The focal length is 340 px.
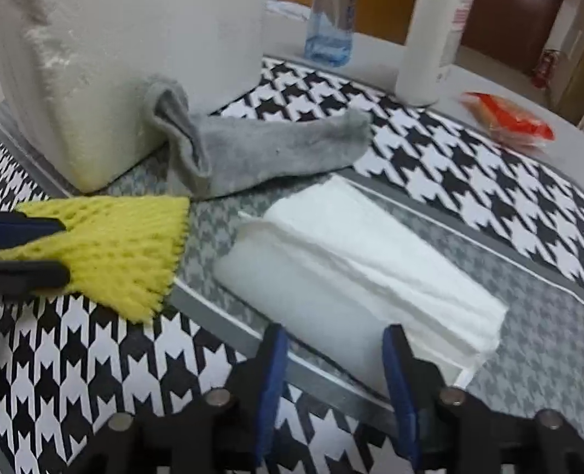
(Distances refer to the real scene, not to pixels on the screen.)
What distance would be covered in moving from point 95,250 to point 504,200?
23.8cm

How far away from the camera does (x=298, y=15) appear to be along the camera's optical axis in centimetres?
112.1

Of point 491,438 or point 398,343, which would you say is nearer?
point 491,438

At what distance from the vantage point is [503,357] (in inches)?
4.84

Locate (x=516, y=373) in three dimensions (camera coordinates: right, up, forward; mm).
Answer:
(100, -62, 117)

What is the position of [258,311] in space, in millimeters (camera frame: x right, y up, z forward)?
(-14, -31, 138)

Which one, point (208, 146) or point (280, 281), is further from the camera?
point (208, 146)

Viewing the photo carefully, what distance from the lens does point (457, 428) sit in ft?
0.199

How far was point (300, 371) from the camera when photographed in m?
0.122

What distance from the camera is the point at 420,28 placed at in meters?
0.204

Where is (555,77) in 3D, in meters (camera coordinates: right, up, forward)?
(2.334, 1.507, 2.087)

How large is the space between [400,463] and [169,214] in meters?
0.144

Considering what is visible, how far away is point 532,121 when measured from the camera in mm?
216

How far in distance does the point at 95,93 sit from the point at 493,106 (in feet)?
0.968

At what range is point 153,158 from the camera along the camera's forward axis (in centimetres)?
20.0

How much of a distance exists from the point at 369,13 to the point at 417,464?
1.672 meters

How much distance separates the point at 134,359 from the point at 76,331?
36 mm

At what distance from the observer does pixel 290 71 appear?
286mm

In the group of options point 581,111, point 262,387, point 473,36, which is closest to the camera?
point 262,387

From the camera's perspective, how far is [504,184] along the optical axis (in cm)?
19.9

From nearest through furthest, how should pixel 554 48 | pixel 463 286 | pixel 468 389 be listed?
pixel 468 389 → pixel 463 286 → pixel 554 48

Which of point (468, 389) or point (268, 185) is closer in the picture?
point (468, 389)

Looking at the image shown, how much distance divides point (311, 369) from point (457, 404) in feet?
0.213
